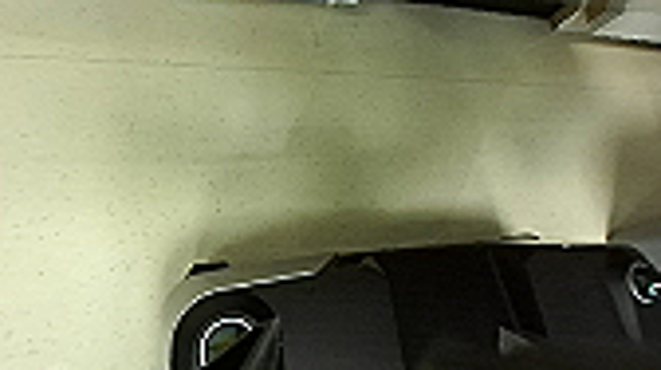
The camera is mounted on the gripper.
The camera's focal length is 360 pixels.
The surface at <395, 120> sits 31 inches from the camera.
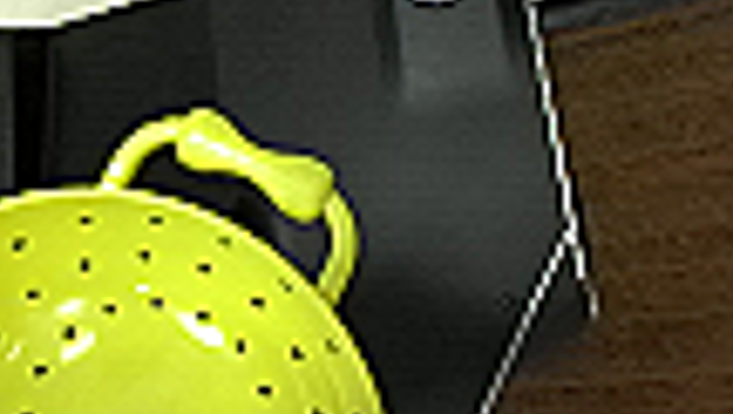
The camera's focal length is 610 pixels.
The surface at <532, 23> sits 16 inches from the camera.
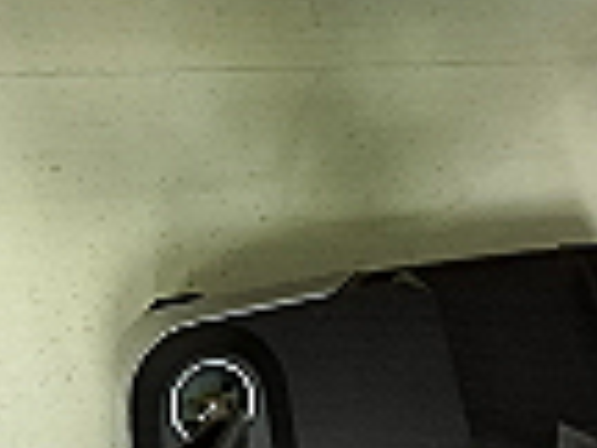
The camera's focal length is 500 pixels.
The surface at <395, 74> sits 29 inches from the camera.
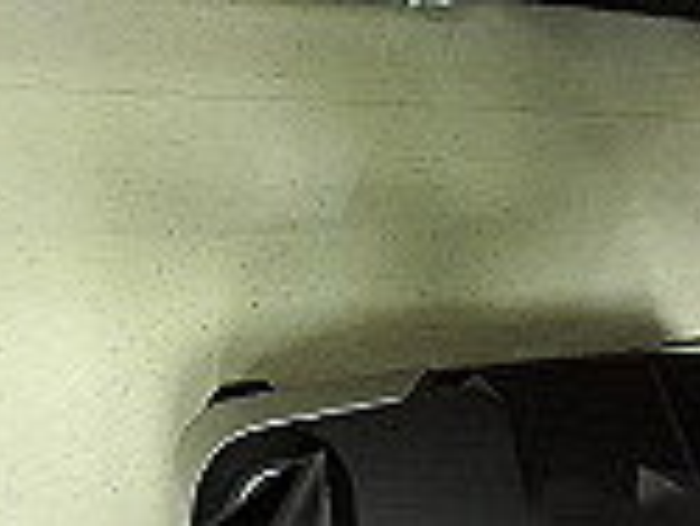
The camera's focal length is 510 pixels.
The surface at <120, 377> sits 24 inches from the camera.
